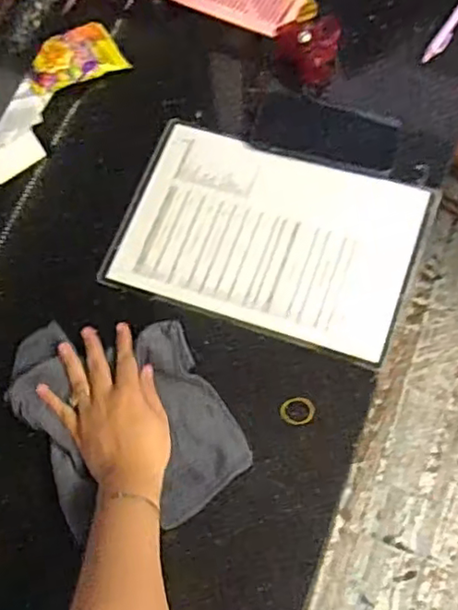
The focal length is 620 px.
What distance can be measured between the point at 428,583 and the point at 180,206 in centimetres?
107.8

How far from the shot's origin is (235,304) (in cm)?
66.4

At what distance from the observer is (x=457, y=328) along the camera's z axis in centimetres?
160.3

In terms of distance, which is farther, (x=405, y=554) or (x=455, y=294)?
(x=455, y=294)

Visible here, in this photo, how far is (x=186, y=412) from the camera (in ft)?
1.938

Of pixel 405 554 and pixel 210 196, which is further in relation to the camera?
pixel 405 554

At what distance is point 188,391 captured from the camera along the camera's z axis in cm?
60.0

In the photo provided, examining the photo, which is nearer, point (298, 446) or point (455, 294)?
point (298, 446)

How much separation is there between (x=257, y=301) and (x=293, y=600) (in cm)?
30.3

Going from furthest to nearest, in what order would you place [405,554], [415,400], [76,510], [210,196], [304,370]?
[415,400] > [405,554] > [210,196] > [304,370] > [76,510]

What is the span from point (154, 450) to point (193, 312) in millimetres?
172

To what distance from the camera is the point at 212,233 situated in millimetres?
695

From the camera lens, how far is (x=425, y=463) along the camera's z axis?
1444 mm

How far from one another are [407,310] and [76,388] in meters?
1.184

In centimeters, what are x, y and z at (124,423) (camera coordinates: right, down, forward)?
(-9.7, 10.9, 55.5)

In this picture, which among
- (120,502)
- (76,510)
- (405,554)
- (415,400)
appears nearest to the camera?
(120,502)

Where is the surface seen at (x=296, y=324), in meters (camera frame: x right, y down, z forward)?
(0.071, 0.022, 0.655)

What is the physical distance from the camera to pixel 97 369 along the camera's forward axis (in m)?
0.591

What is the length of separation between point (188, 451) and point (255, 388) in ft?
0.310

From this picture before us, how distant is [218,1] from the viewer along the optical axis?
801 millimetres

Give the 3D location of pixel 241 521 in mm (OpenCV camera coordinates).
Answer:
(12, 205, 560)

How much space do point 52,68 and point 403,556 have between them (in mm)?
1189

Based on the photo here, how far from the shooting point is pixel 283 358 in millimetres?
641
